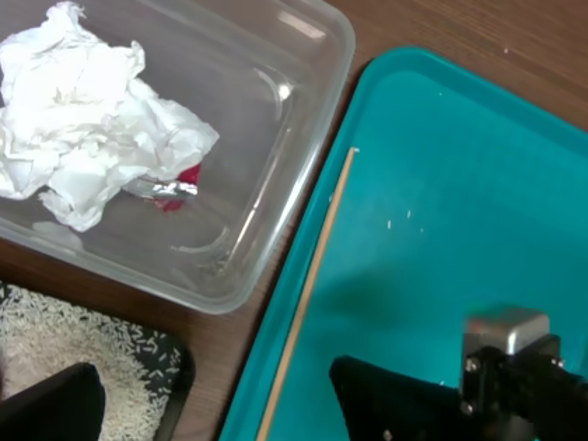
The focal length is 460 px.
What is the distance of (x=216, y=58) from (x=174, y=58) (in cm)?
3.0

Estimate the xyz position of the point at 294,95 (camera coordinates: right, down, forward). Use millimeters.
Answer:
(1, -96, 351)

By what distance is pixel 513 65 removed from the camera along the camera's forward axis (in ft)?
1.283

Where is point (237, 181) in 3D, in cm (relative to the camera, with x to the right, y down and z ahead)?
(-4.2, -3.0, 34.8)

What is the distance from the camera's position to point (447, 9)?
381 millimetres

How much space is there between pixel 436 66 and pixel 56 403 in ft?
1.184

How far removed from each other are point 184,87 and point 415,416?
0.270 metres

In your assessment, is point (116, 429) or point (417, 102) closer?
point (116, 429)

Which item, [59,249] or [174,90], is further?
[174,90]

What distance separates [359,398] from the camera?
0.246 metres

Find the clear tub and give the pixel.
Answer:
[279, 73]

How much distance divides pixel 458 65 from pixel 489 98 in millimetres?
39

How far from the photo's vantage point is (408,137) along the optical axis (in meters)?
0.372

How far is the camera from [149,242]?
336 millimetres

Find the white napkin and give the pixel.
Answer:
[83, 115]

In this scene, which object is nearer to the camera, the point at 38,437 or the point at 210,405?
the point at 38,437

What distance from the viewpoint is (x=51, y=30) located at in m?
0.286

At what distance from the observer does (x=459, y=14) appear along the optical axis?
0.383 metres

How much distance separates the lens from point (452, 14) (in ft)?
1.253
